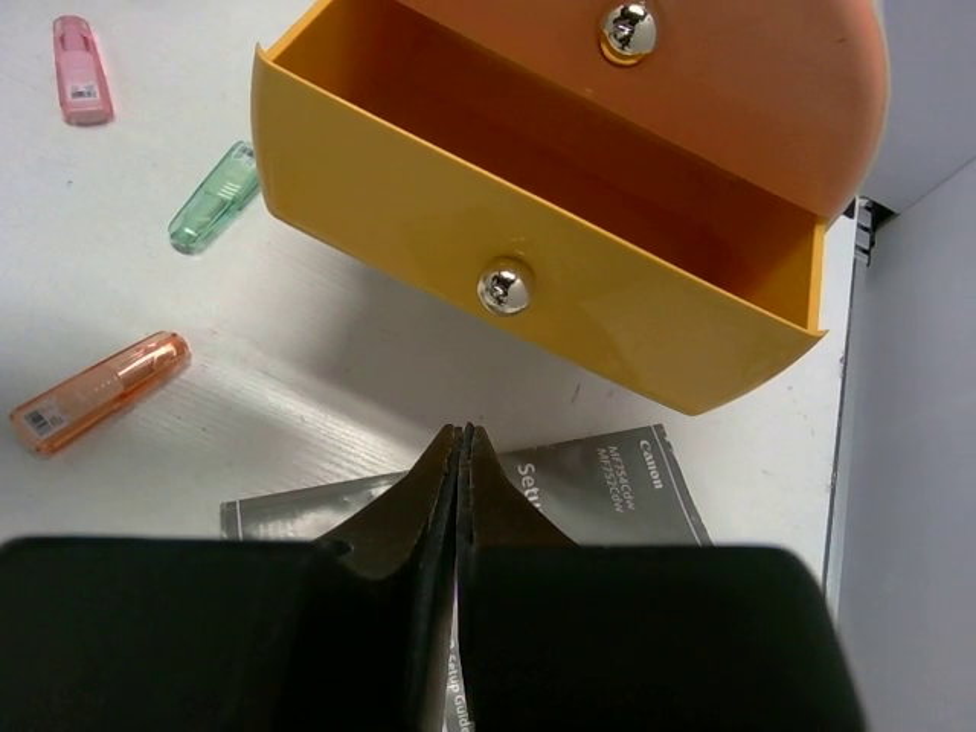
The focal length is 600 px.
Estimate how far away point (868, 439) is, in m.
0.461
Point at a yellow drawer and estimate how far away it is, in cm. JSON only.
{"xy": [415, 151], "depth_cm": 20.2}
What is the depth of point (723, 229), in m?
0.317
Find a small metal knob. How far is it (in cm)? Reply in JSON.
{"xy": [629, 31], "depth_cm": 19.4}
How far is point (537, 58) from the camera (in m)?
0.222
